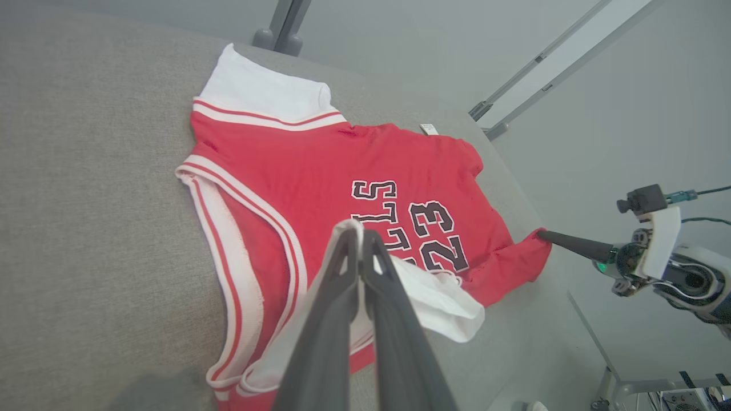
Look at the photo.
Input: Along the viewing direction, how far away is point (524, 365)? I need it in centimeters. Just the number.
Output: 35.3
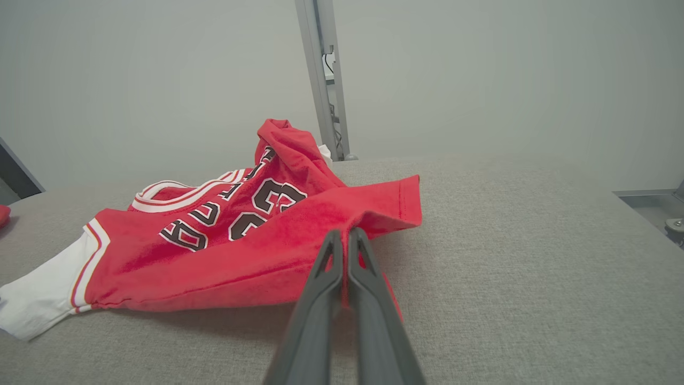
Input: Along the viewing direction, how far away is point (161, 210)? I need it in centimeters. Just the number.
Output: 31.7
